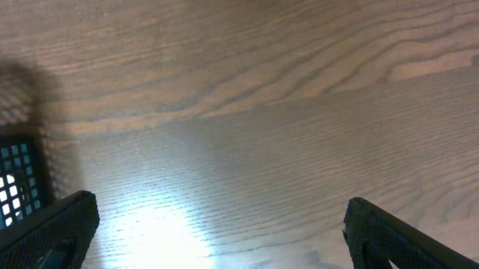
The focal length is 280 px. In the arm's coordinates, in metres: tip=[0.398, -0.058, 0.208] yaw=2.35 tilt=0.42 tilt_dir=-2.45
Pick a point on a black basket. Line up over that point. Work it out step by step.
Black basket: pixel (10, 183)
Where the gripper would land: (211, 145)
Offset right in the image ~ -0.187 m
Offset up in the image ~ -0.032 m
Image right, in the arm's axes = (cos(yaw), sin(yaw)) = (cos(2.35), sin(2.35)) = (-0.703, 0.711)
Image up, in the arm's axes = (-sin(yaw), cos(yaw)) = (-0.711, -0.703)
Move = offset right * image right + offset up * image up = -0.187 * (-0.703, 0.711) + (-0.032) * (-0.711, -0.703) = (0.154, -0.110) m
New position = tip + move = (0.398, -0.058) + (0.154, -0.110) = (0.552, -0.168) m
Distance to move = sqrt(0.154**2 + (-0.110)**2) = 0.189 m
Lined up already (within 0.02 m)? 0.189 >= 0.02, so no
